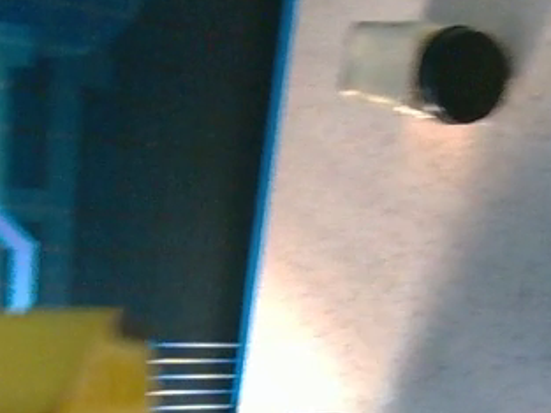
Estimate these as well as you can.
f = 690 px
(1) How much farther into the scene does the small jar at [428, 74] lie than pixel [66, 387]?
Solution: Just about 0.157 meters.
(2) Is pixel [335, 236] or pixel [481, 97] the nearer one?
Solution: Pixel [481, 97], it seems.
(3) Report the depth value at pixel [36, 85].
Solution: Approximately 0.653 meters.
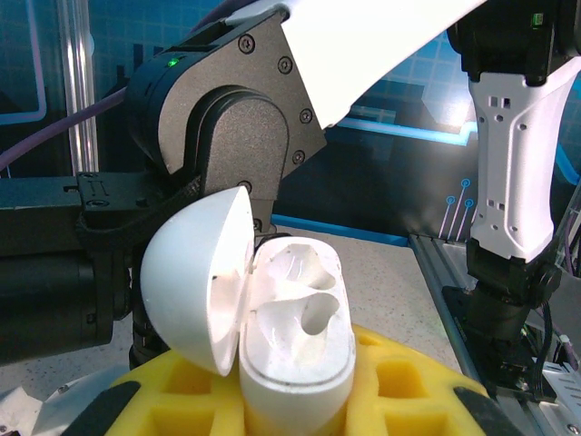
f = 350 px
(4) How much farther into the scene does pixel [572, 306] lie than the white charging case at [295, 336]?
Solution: Just about 0.482 meters.
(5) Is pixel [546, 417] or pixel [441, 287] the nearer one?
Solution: Pixel [546, 417], it seems.
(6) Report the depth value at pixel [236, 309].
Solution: Approximately 0.063 meters.
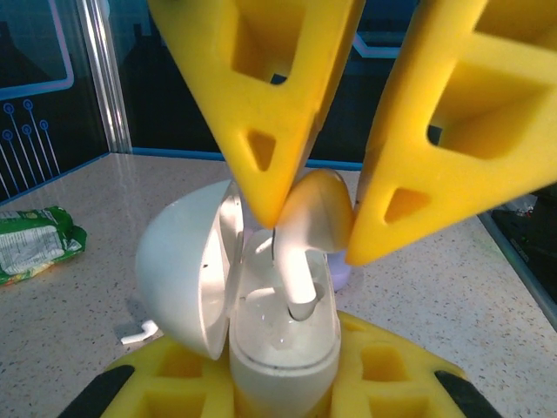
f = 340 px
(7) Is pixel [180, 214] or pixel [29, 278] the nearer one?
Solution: Pixel [180, 214], it seems.
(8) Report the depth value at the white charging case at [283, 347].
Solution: Approximately 0.058 meters.
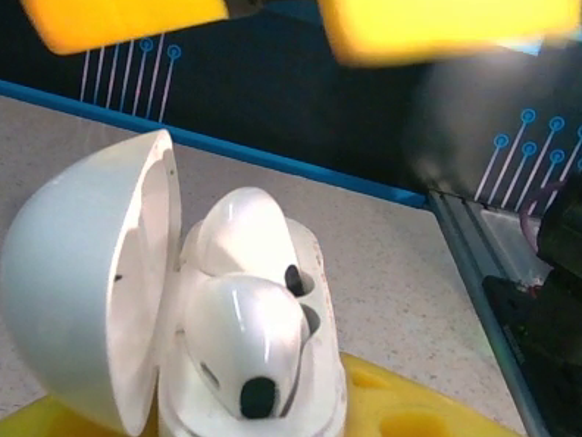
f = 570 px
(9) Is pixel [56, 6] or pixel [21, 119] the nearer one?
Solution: Pixel [56, 6], it seems.
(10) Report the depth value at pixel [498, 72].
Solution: Approximately 0.700 meters.
